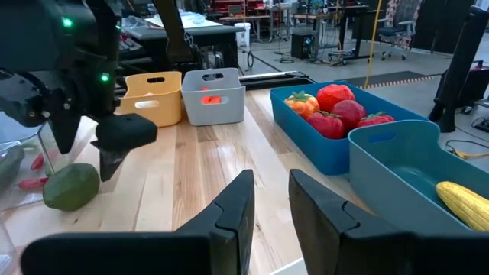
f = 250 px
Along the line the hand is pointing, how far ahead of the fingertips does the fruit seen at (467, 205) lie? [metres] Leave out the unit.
0.134
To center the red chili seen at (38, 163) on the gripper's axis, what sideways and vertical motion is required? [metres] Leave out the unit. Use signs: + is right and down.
-0.289, 0.087
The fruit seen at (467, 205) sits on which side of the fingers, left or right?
right
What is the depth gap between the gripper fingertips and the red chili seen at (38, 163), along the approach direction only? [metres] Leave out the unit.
0.196
